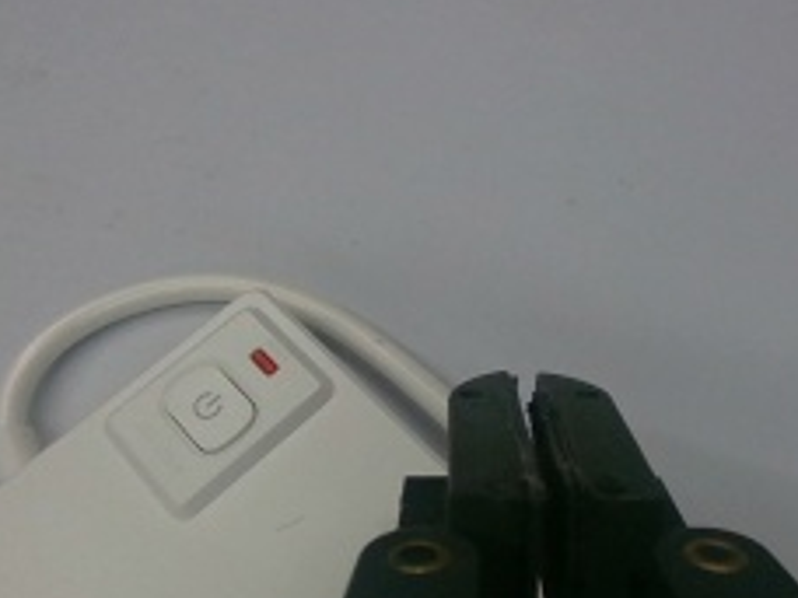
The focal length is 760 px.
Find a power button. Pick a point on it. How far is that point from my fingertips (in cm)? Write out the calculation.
Where the fingertips would meet: at (517, 435), depth ~ 11.2 cm
Power button: at (215, 414), depth ~ 14.8 cm
Ahead = object depth - fingertip depth = 14.8 - 11.2 = 3.6 cm
Right of the fingertips ~ -5.6 cm
Down from the fingertips ~ -0.2 cm
Straight-line distance = sqrt(ahead**2 + right**2 + down**2) = sqrt(3.6**2 + (-5.6)**2 + (-0.2)**2) = 6.7 cm
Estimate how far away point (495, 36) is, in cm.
22.7
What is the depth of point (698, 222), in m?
0.193
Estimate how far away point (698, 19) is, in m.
0.225
